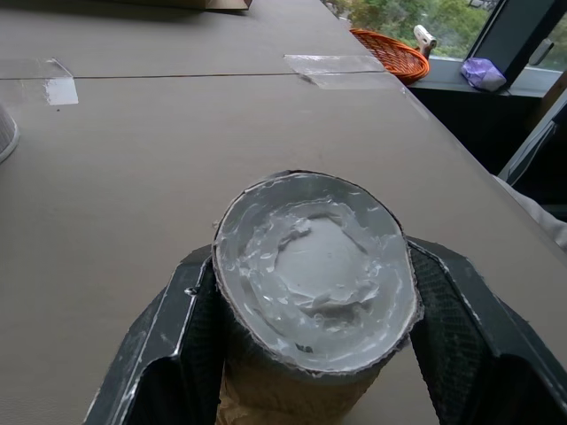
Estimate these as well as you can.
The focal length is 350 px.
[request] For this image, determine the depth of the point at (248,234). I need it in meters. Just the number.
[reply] 0.083
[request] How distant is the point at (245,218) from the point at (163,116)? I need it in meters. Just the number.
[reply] 0.165
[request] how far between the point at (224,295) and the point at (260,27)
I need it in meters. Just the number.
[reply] 0.340
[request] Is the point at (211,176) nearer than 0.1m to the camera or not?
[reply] no
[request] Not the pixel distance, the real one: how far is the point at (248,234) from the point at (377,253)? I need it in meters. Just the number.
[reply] 0.031
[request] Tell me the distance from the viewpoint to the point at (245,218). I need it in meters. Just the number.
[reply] 0.084
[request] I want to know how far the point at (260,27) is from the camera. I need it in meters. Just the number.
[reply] 0.347
